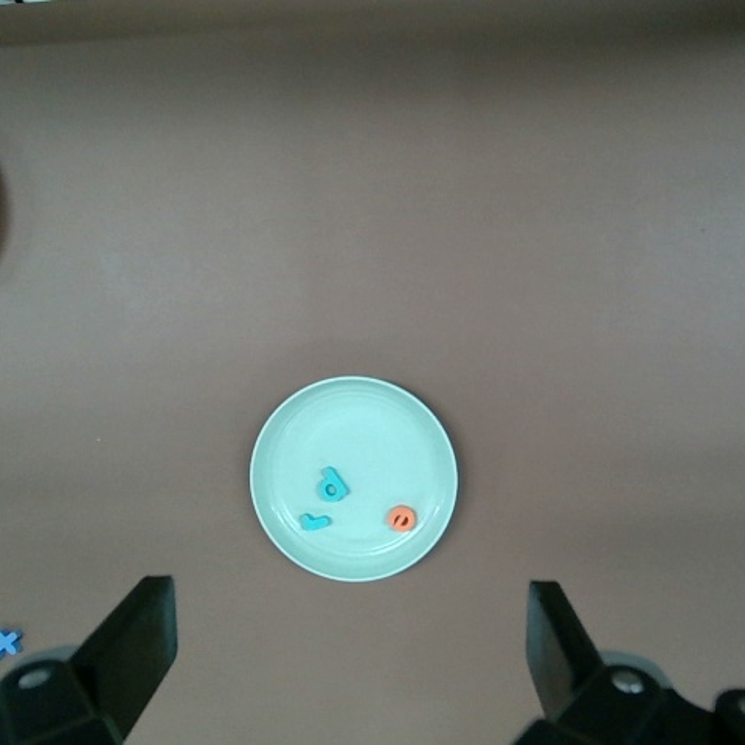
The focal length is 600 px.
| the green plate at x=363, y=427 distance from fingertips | 16.7 in |
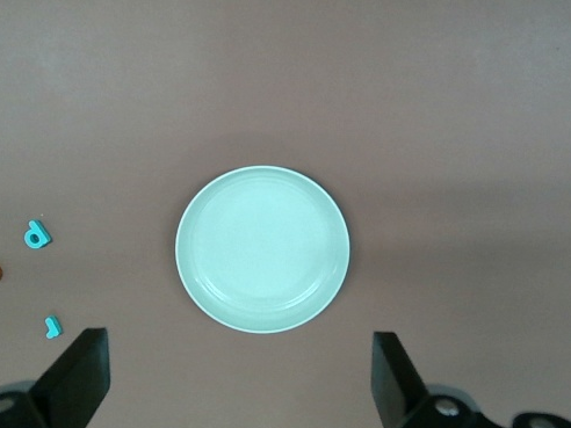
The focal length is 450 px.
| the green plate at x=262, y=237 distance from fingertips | 14.5 in |
